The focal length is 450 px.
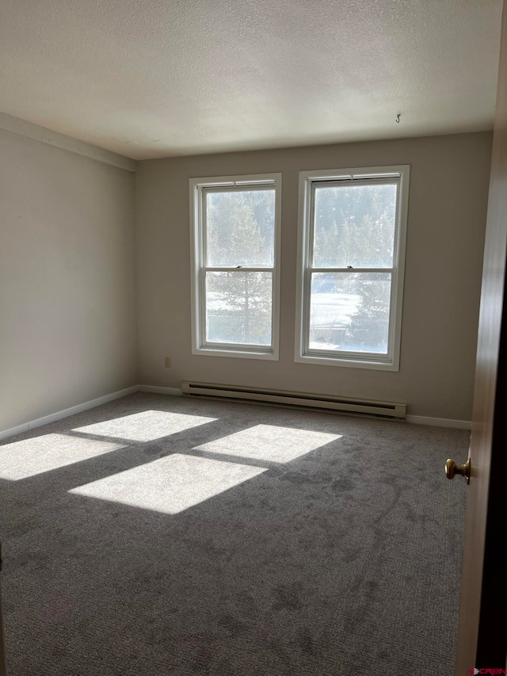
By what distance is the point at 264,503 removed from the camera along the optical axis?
2754 millimetres

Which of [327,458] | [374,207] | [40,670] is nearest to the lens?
[40,670]

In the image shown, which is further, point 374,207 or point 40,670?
point 374,207

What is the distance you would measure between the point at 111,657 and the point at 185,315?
3.80 metres

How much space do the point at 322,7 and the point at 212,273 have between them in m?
3.15

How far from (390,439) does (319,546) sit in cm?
179

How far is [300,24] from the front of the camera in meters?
2.22

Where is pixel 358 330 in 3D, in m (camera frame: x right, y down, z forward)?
(1.06, -0.07, 4.52)

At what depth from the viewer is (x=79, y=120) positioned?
146 inches

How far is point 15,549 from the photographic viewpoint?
224 centimetres

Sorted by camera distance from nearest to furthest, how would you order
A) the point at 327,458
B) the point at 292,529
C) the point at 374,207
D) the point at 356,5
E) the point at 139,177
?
the point at 356,5 < the point at 292,529 < the point at 327,458 < the point at 374,207 < the point at 139,177

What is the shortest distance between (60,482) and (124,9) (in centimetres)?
275

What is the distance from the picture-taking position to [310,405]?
4.68 meters

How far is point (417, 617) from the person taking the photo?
1.83 metres

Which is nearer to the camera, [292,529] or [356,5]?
[356,5]

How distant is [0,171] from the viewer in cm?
360

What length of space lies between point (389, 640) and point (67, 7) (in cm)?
307

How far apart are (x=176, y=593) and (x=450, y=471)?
141 cm

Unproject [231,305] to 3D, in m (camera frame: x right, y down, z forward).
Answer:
(-0.24, -0.36, 5.01)

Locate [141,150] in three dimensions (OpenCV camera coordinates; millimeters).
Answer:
(-1154, -1932, 4625)

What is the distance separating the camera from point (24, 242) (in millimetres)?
3852

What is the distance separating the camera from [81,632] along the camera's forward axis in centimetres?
173

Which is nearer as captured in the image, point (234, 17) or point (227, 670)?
point (227, 670)
